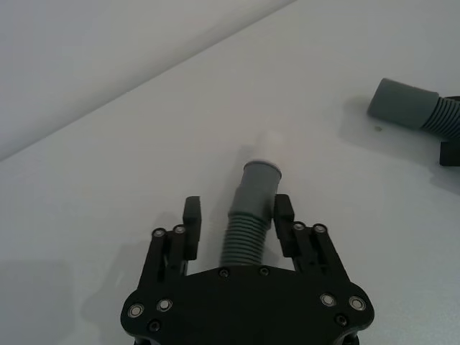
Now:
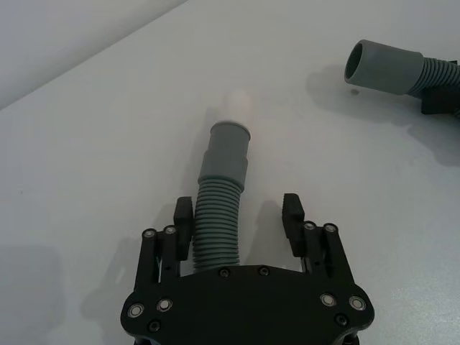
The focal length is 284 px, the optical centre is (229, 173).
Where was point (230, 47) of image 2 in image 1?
[258, 87]
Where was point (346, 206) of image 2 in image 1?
[366, 241]
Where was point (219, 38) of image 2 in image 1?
[248, 78]
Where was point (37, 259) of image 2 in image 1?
[77, 275]
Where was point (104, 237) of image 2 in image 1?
[137, 258]
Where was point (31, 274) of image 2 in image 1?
[72, 288]
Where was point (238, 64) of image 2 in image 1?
[266, 102]
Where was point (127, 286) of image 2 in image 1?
hidden
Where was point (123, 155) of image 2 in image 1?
[157, 183]
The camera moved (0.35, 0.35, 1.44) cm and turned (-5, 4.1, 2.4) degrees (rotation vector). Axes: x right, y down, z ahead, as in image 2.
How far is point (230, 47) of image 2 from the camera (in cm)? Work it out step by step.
Match in image 1: (258, 87)
Lens distortion: small
With the camera's turn undone = (258, 87) rotated by (5, -4.1, -2.4) degrees = (234, 59)
Parallax in y = 59 - 47 = 12 px
Pixels from centre = 59 - 173 = -114 px
Depth = (focal length * move down - pixels from centre * move ahead) / parallax = (284 * 0.35 - (-114) * 1.44) / 12 = (99.4 - (-164.16)) / 12 = 263.56 / 12 = 22.0 cm
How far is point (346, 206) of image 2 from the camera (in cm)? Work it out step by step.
Match in image 1: (366, 241)
Lens distortion: small
With the camera's turn undone = (366, 241) rotated by (5, -4.1, -2.4) degrees = (342, 209)
Parallax in x = 342 - 346 = -4 px, too small to triangulate
Depth by eye ≈ 16.5 cm
